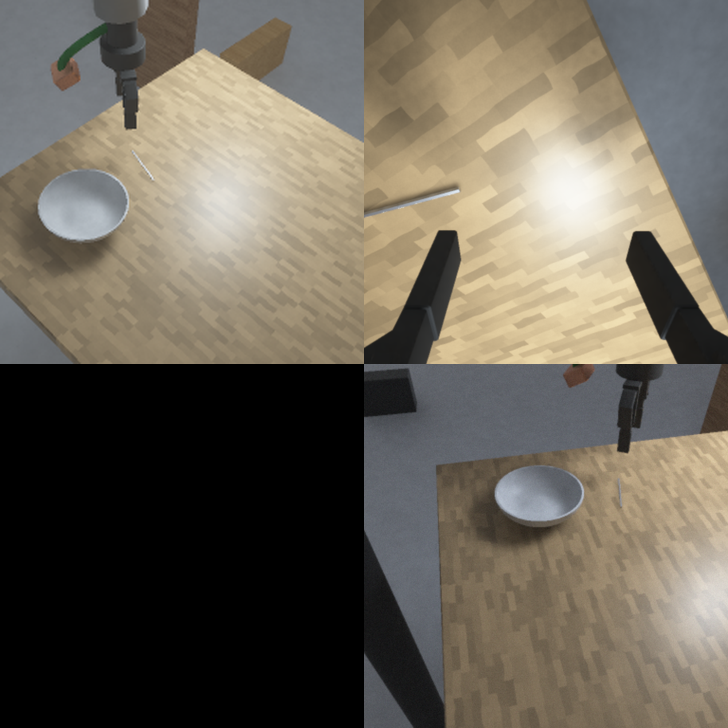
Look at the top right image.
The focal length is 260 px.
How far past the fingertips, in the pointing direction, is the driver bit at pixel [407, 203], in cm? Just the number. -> 4.9
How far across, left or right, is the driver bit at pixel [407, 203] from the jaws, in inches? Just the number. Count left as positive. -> +3.3
